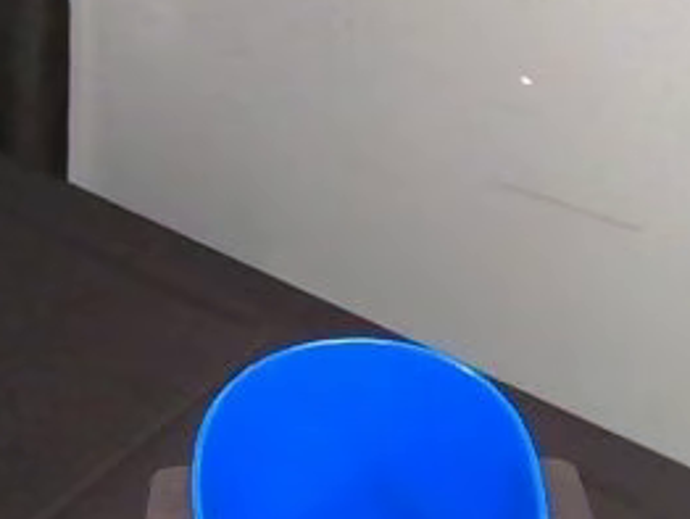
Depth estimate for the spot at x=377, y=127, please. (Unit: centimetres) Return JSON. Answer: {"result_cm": 85.7}
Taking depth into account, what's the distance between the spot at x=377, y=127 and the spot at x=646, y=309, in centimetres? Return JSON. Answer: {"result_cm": 25.5}
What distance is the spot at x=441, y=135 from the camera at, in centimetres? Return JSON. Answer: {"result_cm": 83.0}
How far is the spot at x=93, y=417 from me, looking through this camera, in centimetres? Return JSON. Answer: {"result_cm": 47.7}
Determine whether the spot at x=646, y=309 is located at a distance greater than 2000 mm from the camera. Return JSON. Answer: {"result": false}
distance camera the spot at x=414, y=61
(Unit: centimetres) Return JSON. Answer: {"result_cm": 81.4}
